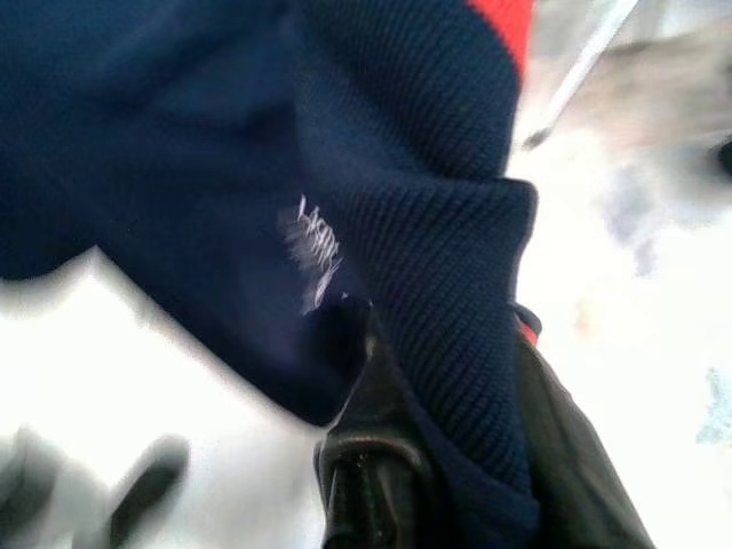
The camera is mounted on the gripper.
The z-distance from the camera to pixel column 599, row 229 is 90.0 centimeters.
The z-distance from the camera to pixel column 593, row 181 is 95.1 centimeters.
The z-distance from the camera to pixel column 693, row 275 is 86.0 centimeters.
